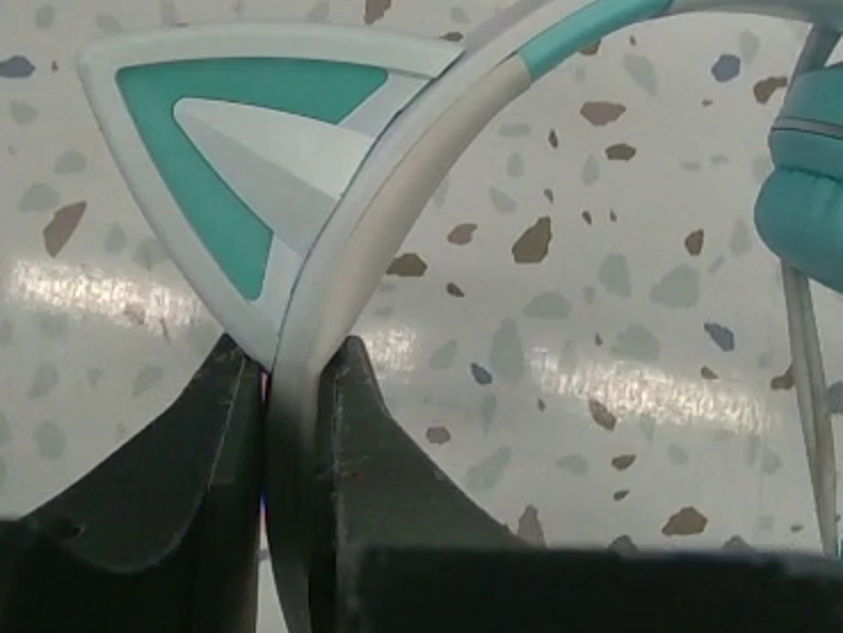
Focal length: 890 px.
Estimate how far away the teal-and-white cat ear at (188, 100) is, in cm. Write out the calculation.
Actual size ≈ 3.8 cm
Edges: (98, 45), (342, 193)
Size in the image = √((342 − 98)² + (193 − 45)²) = 285 px
Depth = focal length × actual size / size in the image = 890 × 3.8 / 285 = 11.9 cm
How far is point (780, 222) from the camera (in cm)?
14.1
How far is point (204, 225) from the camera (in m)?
0.123
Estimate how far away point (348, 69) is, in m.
0.121
